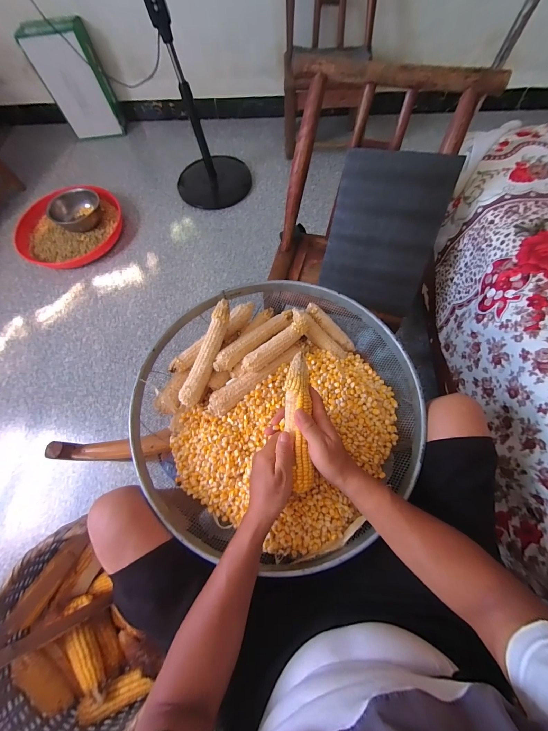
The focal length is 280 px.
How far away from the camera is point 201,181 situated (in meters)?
1.424

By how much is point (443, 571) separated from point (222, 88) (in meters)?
1.884

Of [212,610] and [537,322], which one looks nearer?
[212,610]

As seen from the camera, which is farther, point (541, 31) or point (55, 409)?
point (541, 31)

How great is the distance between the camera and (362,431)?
488mm

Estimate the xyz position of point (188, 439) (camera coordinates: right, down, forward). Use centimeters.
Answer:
(-15.8, 13.6, 50.9)

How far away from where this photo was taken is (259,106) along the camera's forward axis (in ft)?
4.869

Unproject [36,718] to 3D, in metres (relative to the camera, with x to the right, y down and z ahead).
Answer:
(-0.454, 0.673, 0.528)

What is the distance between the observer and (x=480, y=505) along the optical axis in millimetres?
403

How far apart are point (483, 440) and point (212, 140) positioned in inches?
73.34

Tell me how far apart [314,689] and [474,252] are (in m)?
0.807

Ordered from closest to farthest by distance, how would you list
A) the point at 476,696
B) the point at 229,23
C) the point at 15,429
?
1. the point at 476,696
2. the point at 15,429
3. the point at 229,23

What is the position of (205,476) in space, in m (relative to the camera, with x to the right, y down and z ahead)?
(-0.119, 0.193, 0.480)

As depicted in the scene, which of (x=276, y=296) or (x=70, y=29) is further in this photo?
(x=70, y=29)

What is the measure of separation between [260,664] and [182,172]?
1.772 m

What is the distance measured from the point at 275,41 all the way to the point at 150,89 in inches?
27.54

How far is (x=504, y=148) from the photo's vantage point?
0.634 metres

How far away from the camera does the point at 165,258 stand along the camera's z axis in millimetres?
1211

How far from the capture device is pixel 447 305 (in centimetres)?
72.9

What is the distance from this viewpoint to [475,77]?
1.652ft

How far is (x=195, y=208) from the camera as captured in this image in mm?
1328

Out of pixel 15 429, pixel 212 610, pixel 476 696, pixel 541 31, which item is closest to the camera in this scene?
pixel 476 696

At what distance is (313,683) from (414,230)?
0.790 meters
